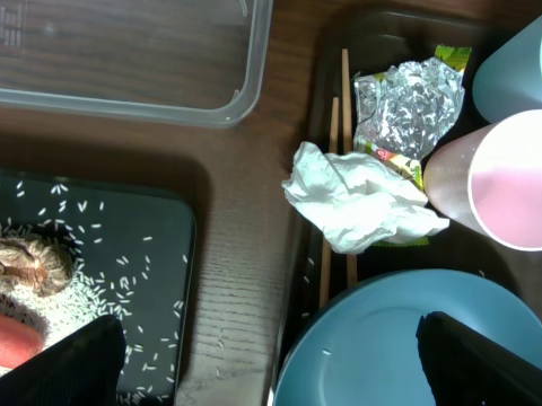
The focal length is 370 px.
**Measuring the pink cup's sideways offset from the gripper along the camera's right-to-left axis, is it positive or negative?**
negative

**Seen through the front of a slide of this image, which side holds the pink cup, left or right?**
right

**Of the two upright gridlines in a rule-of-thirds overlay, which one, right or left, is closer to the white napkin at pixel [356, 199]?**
right

